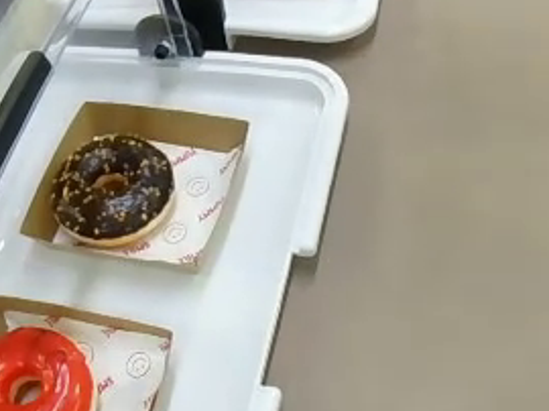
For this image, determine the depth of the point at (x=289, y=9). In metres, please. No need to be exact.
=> ~0.68 metres
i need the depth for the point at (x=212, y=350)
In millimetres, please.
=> ~479 millimetres
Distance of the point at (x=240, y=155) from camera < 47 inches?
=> Yes
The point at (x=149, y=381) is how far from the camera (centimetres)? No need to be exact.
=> ~46 centimetres
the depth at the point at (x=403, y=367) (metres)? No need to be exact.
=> ~0.48 metres
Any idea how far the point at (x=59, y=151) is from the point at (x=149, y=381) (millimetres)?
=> ~204 millimetres
